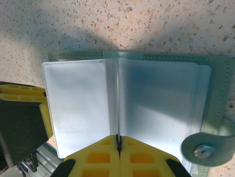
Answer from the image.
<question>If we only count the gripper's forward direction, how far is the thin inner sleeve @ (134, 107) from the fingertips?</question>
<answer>About 4.2cm.</answer>
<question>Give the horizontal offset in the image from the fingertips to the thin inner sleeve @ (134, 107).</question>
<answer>Right by 1.3cm.</answer>
